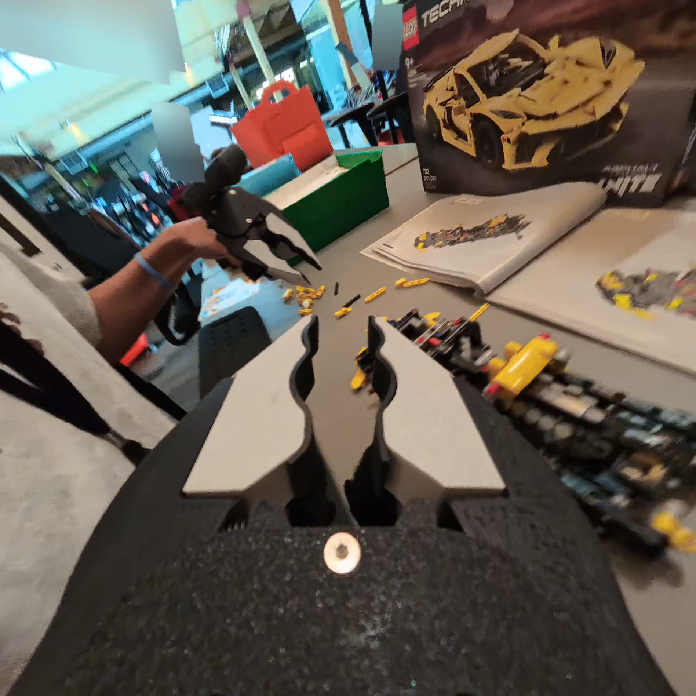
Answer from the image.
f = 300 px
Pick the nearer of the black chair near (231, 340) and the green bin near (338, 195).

the black chair

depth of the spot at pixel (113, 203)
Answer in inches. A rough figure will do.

approximately 183 inches

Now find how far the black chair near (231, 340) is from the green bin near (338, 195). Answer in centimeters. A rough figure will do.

approximately 35 centimeters

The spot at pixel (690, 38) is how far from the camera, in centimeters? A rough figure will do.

approximately 24 centimeters

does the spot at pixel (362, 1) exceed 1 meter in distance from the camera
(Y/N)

Y

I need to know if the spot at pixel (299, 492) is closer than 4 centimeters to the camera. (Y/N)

N

